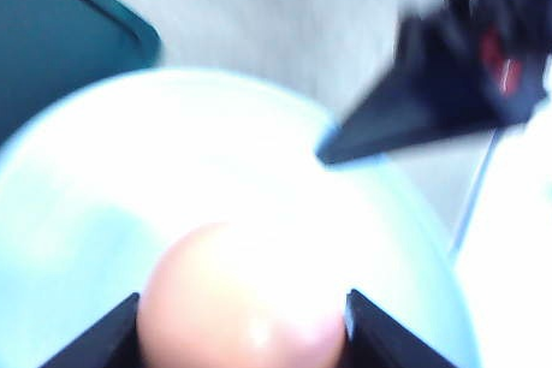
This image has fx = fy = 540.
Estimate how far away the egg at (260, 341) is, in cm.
10.3
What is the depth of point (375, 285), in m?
0.250
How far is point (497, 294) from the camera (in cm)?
33.6
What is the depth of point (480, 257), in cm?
34.3
